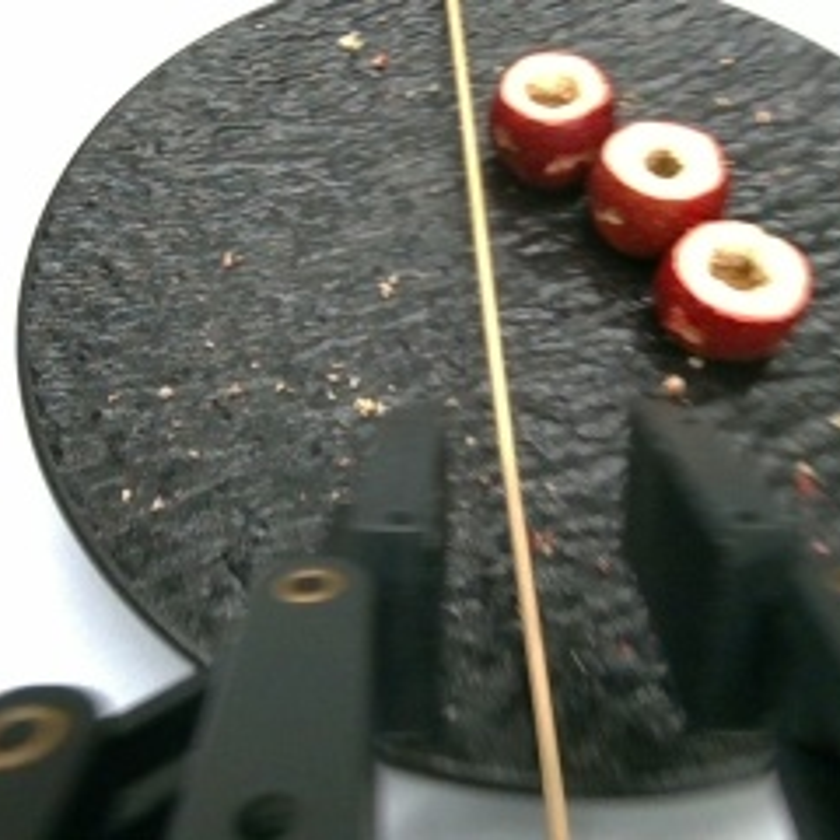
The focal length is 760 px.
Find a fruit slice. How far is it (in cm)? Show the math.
Location: (663, 176)
Edge pixels: (589, 190), (726, 190)
Apparent size = 726 - 589 = 137 px
Real size ~ 2.9 cm
Distance = focal length * real size / apparent size = 760 * 2.9 / 137 = 16.1 cm
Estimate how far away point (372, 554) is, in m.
0.074
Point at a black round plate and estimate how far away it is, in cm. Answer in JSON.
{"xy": [260, 197], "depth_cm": 17.1}
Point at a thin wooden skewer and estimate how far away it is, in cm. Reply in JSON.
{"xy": [547, 754], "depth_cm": 10.8}
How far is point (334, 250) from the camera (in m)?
0.168
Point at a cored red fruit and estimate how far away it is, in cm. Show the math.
Location: (733, 278)
Edge pixels: (656, 290), (810, 290)
Apparent size = 810 - 656 = 154 px
Real size ~ 3.0 cm
Distance = focal length * real size / apparent size = 760 * 3.0 / 154 = 14.8 cm
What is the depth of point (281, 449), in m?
0.141
